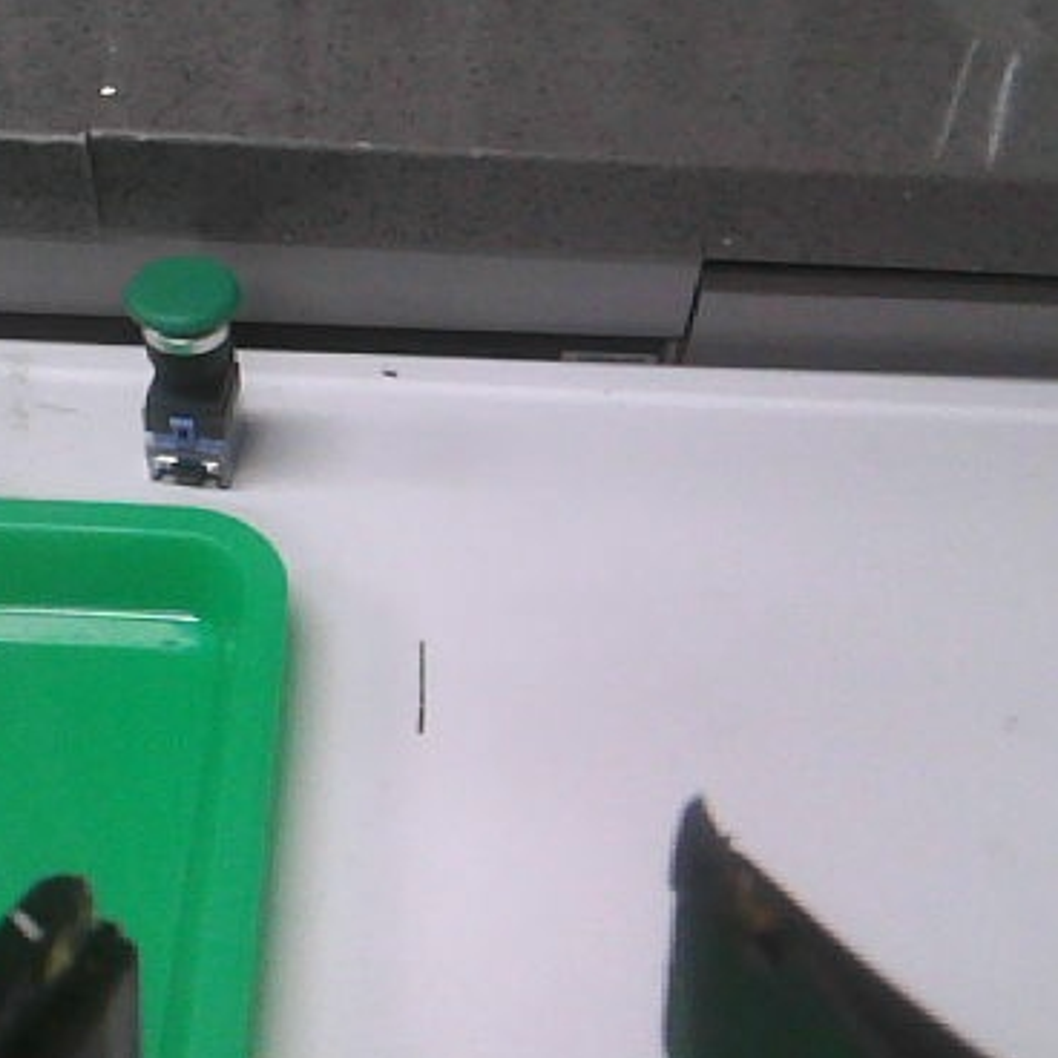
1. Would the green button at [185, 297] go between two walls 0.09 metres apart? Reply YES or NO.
YES.
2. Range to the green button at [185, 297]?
467 millimetres.
